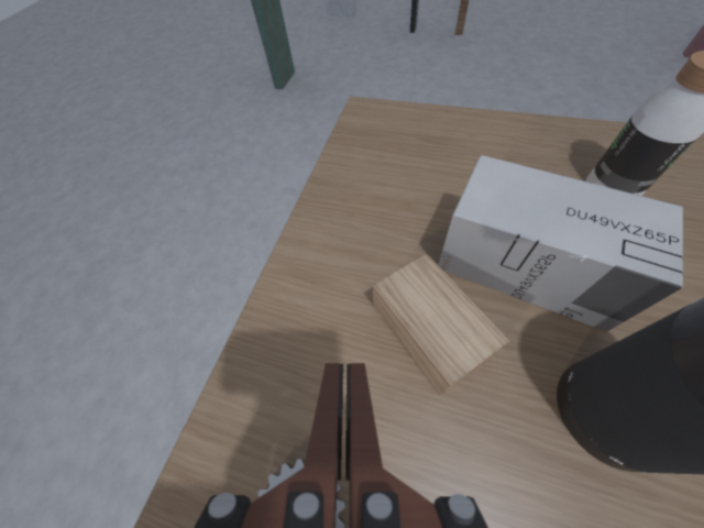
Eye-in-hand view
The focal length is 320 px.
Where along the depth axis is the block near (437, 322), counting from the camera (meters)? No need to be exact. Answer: Around 0.21 m.
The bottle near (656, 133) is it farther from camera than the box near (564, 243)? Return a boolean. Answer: True
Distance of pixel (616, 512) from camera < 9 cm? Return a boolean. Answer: False
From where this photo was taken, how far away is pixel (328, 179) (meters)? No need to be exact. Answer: 0.34 m from the camera.
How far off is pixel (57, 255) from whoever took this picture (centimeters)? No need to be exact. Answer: About 149 cm.
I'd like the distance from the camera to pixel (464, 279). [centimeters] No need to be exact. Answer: I'd estimate 26 cm.
